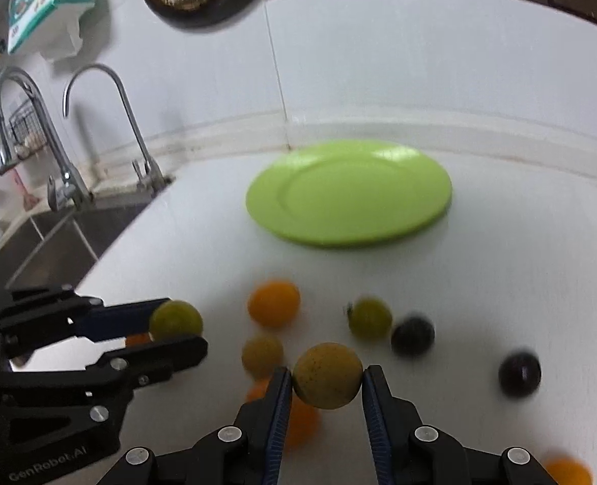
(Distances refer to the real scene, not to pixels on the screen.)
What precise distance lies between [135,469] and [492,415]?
0.178 m

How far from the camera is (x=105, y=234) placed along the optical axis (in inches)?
23.04

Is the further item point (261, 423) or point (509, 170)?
point (509, 170)

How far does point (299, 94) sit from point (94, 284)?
374 mm

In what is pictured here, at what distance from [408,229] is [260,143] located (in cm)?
32.4

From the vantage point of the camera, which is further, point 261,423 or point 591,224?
point 591,224

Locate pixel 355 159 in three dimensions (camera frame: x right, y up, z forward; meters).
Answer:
(0.071, 0.108, 0.389)

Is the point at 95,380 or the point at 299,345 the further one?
the point at 299,345

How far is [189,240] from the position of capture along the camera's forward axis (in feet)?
1.087

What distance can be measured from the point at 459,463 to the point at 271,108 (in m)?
0.491

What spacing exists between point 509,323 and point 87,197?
77.3cm

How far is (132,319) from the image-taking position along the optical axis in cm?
15.1

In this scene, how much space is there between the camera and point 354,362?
4.43 inches

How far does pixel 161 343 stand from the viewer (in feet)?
0.397

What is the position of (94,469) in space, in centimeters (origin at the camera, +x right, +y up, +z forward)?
(-15.1, -14.9, 14.3)

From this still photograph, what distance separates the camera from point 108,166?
2.034 ft

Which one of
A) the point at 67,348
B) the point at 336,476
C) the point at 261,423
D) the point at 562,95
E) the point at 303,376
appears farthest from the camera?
the point at 562,95

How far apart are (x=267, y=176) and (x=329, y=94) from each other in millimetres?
164

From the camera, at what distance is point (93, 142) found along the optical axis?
59.9cm

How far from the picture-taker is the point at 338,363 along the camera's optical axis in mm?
110

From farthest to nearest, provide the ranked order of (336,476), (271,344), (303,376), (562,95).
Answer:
(562,95) → (271,344) → (336,476) → (303,376)

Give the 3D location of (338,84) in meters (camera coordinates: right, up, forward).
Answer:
(0.051, 0.228, 0.406)

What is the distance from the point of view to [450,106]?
0.372m
